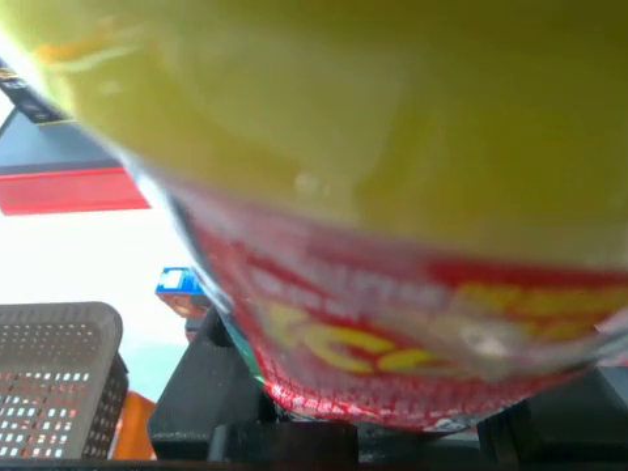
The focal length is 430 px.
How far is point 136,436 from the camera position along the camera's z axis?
38.3cm

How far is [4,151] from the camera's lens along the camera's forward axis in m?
0.41

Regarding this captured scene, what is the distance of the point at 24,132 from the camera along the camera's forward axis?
41.4 cm

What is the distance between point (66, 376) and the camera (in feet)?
1.35

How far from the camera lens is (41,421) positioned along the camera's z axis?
396mm

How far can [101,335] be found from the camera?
360mm

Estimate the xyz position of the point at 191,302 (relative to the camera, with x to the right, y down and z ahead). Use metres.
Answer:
(-0.181, 0.100, 0.657)

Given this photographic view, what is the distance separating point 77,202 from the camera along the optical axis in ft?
1.30

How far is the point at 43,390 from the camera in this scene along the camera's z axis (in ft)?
1.34

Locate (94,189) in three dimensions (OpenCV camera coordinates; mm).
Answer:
(-189, -41, 386)

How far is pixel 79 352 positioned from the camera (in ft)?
1.27
